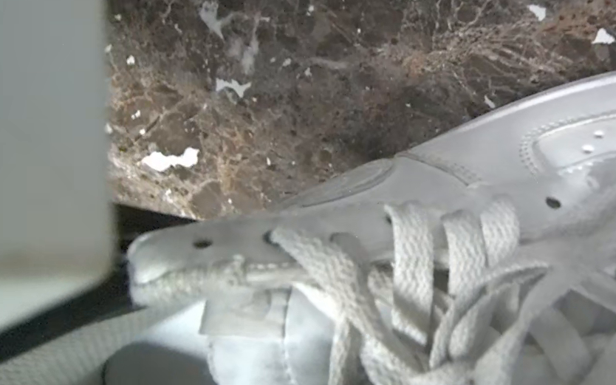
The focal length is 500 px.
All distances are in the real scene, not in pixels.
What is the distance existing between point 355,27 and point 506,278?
0.15m

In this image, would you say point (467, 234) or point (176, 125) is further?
point (176, 125)

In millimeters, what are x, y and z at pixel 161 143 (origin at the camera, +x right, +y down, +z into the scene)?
(-65, -23, 267)

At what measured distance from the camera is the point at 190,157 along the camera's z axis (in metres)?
0.26

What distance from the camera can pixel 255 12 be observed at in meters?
0.25

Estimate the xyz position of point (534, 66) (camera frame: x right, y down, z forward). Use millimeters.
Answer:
(91, -47, 182)

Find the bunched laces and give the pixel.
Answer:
(434, 346)

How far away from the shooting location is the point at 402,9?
0.21 meters

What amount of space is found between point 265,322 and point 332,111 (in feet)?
0.38

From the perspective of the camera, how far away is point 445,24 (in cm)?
20.1

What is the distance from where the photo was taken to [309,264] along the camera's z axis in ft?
0.34

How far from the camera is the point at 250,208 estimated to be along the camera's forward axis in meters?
0.24

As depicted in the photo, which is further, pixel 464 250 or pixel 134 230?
pixel 134 230

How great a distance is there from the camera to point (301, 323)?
0.13 m

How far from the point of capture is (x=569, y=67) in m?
0.17

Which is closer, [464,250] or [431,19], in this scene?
[464,250]

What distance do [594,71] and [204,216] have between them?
0.18 metres
